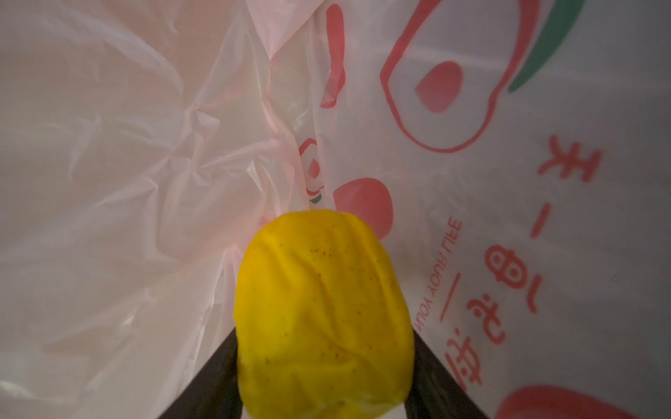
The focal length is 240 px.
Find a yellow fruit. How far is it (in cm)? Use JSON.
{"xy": [325, 329], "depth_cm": 6.7}
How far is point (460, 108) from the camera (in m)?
0.10
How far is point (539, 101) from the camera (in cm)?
7.4
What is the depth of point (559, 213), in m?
0.07
